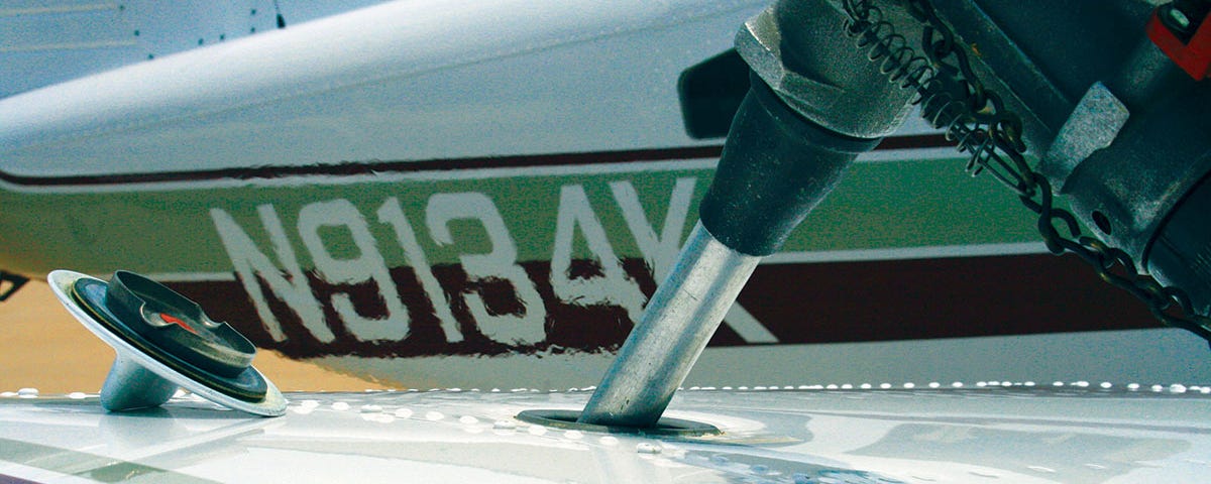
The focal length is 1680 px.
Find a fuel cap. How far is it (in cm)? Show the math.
Location: (163, 345)
Edge pixels: (47, 279), (283, 410)
Size in the image = sqrt((283 - 47)**2 + (410 - 279)**2) = 270 px
Real size ~ 8.3 cm
Depth = focal length * real size / size in the image = 1680 * 8.3 / 270 = 51.6 cm
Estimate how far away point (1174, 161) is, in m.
0.395
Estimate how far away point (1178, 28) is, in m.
0.374
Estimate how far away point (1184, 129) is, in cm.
39.2
